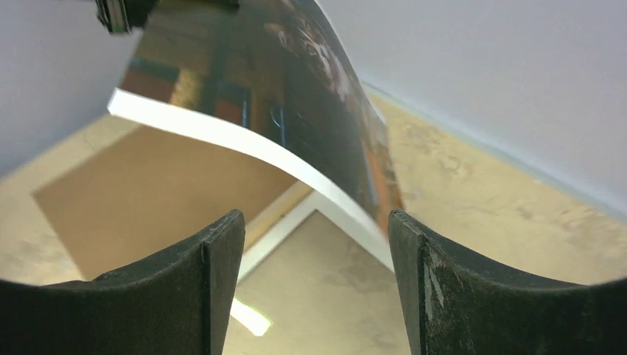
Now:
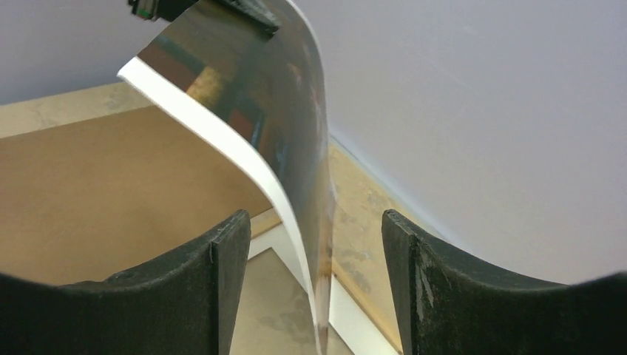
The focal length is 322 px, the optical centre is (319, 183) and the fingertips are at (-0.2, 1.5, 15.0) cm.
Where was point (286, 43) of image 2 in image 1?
[257, 3]
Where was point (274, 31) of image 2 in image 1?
[238, 1]
